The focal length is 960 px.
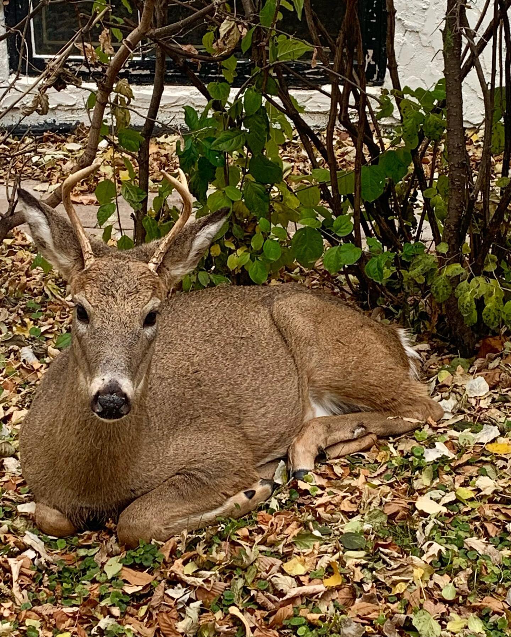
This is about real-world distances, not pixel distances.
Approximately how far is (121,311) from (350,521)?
1505mm

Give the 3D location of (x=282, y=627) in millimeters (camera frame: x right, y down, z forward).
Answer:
(110, 1272, 3932)

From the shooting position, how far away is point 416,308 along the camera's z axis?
20.5ft

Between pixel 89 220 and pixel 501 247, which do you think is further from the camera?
pixel 89 220

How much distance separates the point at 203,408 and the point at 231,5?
3919 millimetres

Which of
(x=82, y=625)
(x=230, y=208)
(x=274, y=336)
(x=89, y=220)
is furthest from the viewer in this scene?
(x=89, y=220)

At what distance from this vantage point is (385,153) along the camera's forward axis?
5.65 metres

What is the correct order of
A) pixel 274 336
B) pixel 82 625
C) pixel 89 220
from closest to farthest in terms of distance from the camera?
pixel 82 625 < pixel 274 336 < pixel 89 220

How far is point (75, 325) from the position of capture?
4.26 meters

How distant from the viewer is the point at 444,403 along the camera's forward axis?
565cm

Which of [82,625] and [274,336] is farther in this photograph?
[274,336]

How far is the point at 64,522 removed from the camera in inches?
178

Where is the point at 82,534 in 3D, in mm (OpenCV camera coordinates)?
(-834, 1042, 4602)

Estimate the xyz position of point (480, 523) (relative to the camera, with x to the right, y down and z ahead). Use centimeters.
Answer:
(106, 96, 450)

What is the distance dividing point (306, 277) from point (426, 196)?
4.73ft

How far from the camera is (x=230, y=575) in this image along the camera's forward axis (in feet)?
14.0

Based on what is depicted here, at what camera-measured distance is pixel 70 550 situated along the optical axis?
4516mm

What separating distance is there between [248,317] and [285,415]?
63cm

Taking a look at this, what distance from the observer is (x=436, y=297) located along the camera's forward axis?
556 centimetres

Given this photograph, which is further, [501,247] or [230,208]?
[501,247]

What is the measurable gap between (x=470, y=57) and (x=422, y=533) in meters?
2.72

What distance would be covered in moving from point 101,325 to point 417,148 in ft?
8.62

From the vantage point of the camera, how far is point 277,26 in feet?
27.1
